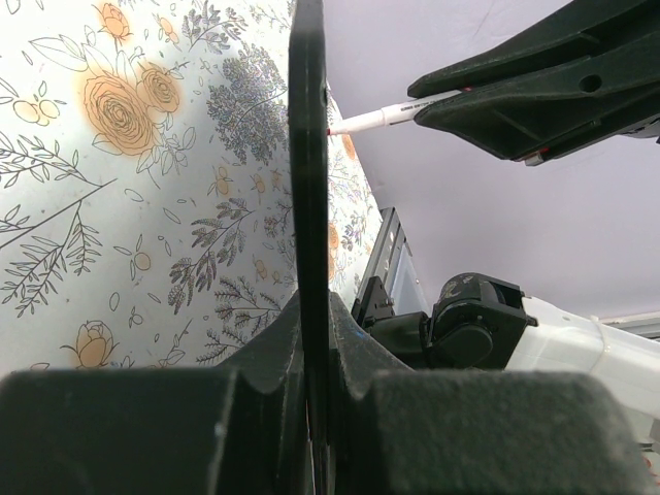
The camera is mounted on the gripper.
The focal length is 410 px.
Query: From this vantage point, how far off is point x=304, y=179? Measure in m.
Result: About 0.062 meters.
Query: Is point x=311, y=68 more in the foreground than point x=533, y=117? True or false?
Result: True.
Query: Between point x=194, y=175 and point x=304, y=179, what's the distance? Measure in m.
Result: About 0.200 meters.
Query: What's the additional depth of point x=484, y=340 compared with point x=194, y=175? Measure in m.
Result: About 0.091 meters.
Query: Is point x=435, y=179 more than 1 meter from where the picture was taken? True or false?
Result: False.
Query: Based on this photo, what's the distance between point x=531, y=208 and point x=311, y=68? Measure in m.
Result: About 0.630 meters.
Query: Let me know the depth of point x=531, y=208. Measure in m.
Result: About 0.605 meters.
